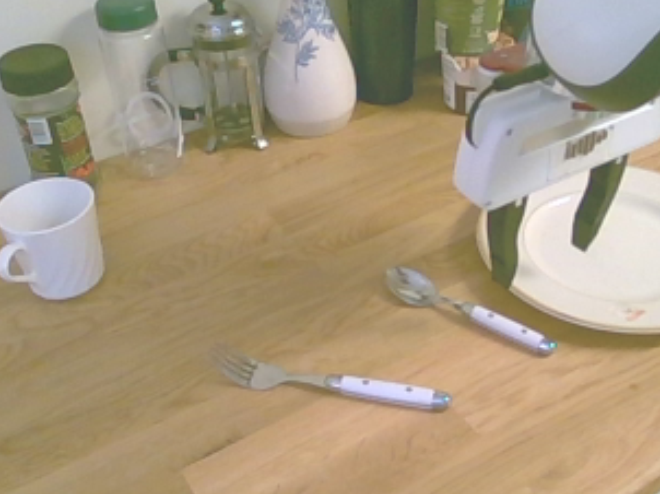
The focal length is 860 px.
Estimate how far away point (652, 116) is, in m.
0.660
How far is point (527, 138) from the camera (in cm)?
59.0
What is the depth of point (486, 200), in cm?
59.5
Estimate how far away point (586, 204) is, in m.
0.708
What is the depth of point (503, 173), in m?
0.591
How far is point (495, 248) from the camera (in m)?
0.675
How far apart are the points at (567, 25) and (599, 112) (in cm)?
17.2
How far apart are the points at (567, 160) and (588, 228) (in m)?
0.109
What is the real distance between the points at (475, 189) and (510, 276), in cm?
11.5
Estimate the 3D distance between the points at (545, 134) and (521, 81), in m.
0.047
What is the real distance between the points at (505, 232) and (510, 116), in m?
0.114
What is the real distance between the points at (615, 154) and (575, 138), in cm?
5.6
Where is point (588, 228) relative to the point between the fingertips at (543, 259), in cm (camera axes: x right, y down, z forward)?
3.8, -2.5, 0.2
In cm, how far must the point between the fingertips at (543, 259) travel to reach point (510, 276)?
5.0
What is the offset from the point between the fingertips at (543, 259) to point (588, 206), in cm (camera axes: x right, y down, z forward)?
3.7, -4.3, -0.6
